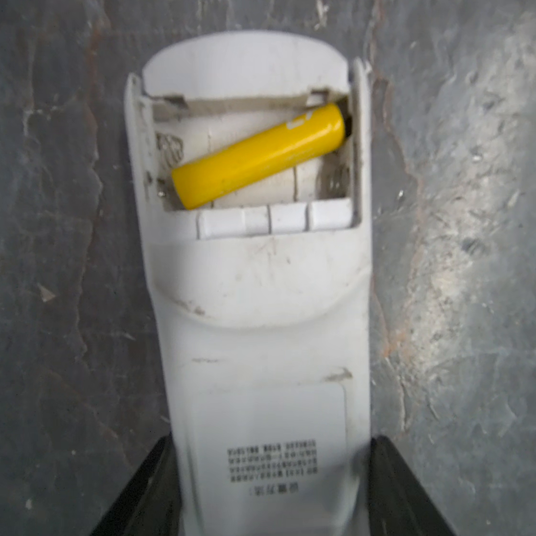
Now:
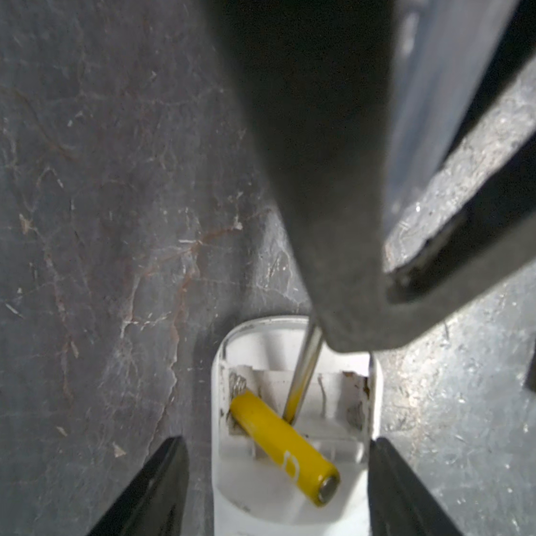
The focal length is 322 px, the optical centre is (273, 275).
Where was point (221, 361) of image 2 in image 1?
[139, 95]
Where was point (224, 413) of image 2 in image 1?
[152, 178]
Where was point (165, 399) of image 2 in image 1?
[91, 214]
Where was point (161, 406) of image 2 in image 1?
[89, 225]
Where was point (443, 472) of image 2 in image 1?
[460, 266]
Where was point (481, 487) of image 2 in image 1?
[512, 279]
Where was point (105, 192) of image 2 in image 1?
out of view
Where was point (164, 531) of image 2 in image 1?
on the gripper
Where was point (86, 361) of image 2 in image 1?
out of view
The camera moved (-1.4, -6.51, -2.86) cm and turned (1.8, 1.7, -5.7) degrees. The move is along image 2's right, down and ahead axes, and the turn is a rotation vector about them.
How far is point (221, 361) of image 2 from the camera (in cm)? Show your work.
Same point in image 1: (139, 95)
Lens distortion: small, but non-square pixels can throw off triangulation
Estimated depth ≈ 10.3 cm
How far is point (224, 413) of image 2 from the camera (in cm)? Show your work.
Same point in image 1: (152, 178)
Lens distortion: small, but non-square pixels can throw off triangulation
Estimated depth ≈ 10.6 cm
